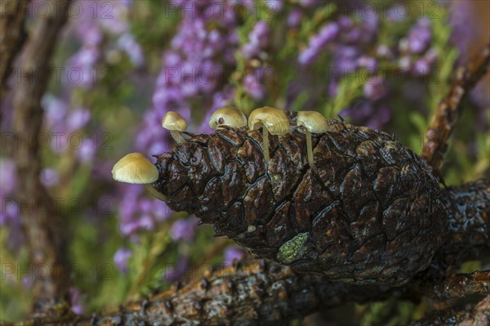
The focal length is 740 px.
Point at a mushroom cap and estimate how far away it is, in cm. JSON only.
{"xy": [135, 169], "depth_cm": 11.9}
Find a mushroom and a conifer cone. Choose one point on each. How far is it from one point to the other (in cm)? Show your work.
Mushroom: pixel (311, 127), depth: about 12.5 cm
Conifer cone: pixel (317, 203), depth: about 12.9 cm
Difference in the image plane: about 1.3 cm
Depth difference = 12.9 - 12.5 = 0.4 cm
Straight-line distance = sqrt(difference in the image plane^2 + depth difference^2) = sqrt(1.3^2 + 0.4^2) = 1.4 cm
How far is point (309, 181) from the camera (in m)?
0.128
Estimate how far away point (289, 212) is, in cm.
12.8
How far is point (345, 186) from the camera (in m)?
0.130
